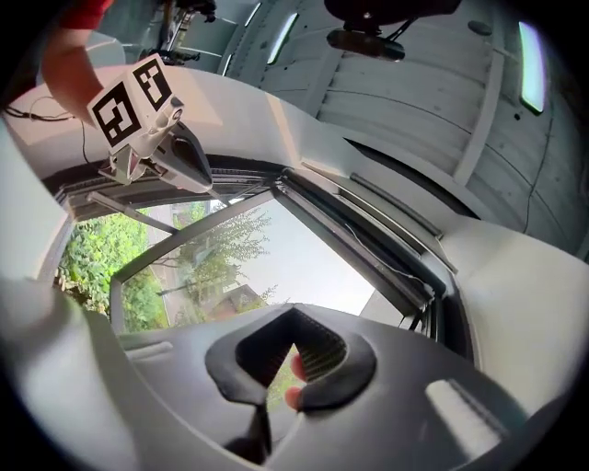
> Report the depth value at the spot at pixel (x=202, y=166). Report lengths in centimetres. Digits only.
17.7
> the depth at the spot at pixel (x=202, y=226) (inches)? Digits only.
17.9
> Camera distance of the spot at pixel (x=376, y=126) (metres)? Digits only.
0.963
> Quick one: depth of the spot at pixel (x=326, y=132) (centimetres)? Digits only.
55.7
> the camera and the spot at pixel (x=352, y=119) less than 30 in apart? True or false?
false
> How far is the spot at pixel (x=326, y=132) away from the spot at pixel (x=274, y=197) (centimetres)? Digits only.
39.8
